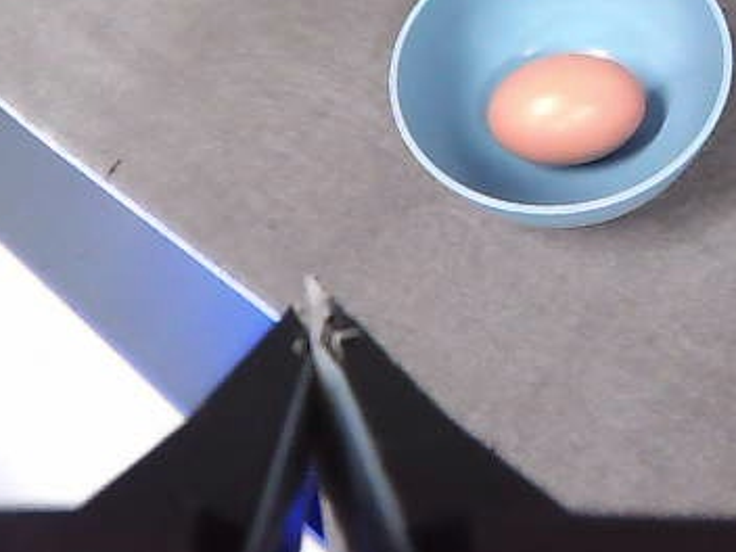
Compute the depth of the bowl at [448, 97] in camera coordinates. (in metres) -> about 0.385 m
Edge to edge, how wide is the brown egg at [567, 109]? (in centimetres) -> about 6.1 cm
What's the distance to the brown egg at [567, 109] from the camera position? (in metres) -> about 0.355 m
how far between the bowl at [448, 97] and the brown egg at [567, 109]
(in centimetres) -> about 5.1 cm
